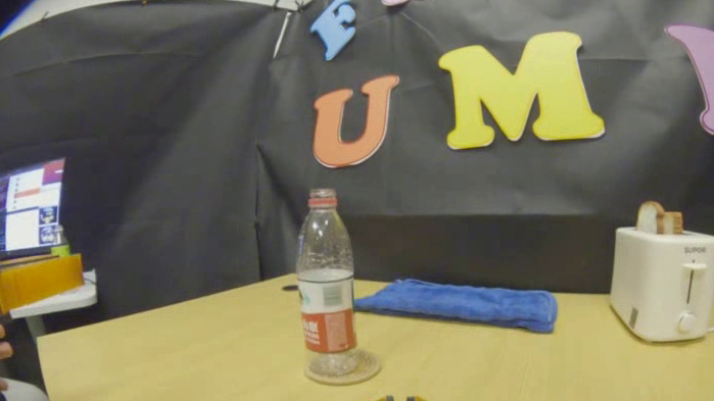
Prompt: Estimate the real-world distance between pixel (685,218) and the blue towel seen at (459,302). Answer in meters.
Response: 0.487 meters

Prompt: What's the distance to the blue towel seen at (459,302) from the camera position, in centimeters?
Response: 49.3 centimeters

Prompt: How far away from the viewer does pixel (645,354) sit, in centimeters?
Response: 23.3 centimeters

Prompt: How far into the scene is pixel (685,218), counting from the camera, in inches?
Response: 14.7 inches

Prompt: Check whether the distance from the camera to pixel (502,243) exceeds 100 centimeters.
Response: No

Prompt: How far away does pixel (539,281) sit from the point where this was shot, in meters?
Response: 0.574 meters

